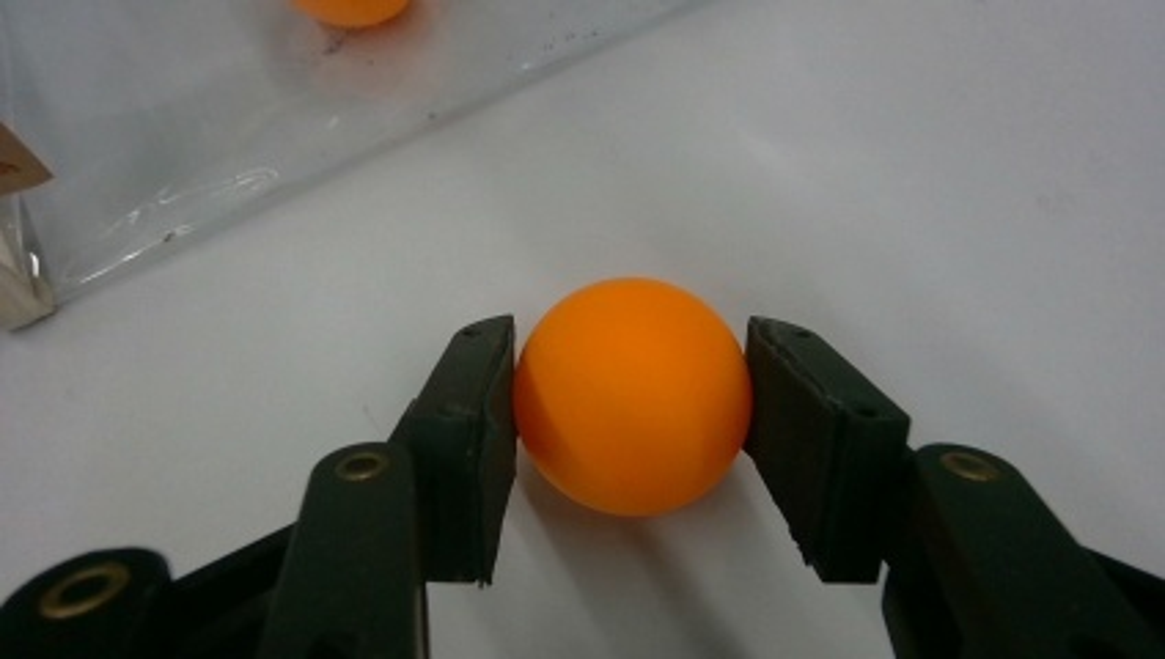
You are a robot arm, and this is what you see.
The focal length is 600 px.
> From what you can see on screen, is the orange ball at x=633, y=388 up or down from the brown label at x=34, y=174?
down
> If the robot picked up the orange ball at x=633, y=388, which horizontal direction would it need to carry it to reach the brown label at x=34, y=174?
left
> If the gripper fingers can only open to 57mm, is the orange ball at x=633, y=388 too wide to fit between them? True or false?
false
